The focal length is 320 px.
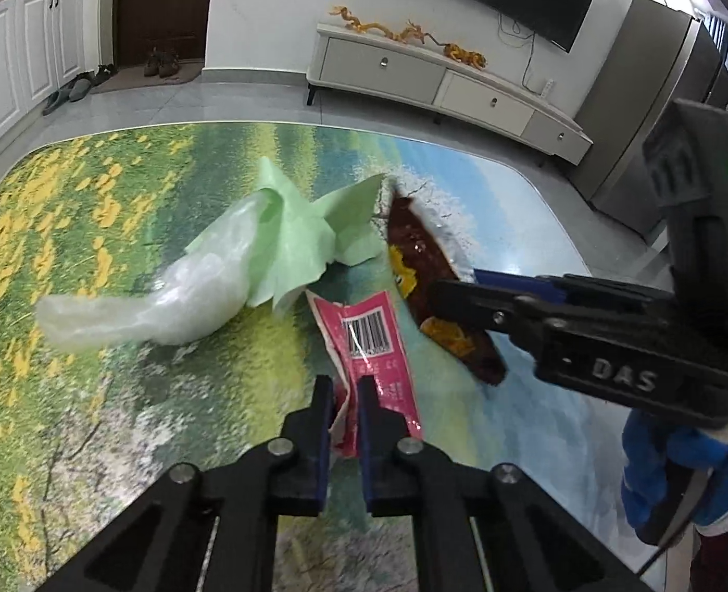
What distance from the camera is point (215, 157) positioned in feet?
0.66

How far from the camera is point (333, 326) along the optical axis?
0.14 m

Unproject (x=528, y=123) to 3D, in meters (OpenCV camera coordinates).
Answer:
(0.965, -0.990, 1.471)

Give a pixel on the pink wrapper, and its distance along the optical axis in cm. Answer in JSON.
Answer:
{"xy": [368, 346], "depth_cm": 13.4}

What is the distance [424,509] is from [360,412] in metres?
0.04

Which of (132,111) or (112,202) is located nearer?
(112,202)

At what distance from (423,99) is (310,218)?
5.190ft

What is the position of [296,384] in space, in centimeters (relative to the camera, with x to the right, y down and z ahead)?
(-2.8, 3.7, 12.8)

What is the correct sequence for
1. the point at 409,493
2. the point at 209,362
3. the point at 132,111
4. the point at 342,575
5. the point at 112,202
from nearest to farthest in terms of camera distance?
the point at 409,493 < the point at 342,575 < the point at 209,362 < the point at 112,202 < the point at 132,111

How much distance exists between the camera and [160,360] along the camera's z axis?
0.377ft

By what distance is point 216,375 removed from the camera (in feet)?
0.39

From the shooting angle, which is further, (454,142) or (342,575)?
(454,142)

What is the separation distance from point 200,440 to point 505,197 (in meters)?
0.30

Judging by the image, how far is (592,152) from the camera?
5.123ft

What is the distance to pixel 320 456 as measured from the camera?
7.6 cm

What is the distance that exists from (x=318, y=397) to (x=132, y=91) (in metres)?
2.05

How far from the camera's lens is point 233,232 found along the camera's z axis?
12.2cm

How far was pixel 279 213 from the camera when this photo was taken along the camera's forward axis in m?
0.13
